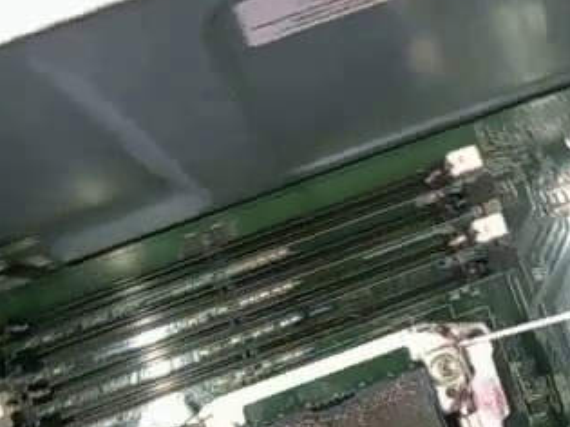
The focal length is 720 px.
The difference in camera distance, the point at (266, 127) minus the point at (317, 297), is -4.8cm.
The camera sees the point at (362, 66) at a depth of 15.1cm.
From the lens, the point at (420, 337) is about 21.1cm away.
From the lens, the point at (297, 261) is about 21.9cm away.
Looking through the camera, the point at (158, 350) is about 22.0cm away.
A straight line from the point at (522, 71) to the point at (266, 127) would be 7.6cm long.
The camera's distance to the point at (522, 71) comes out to 19.4cm.
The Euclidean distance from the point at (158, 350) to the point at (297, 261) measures 5.0cm.
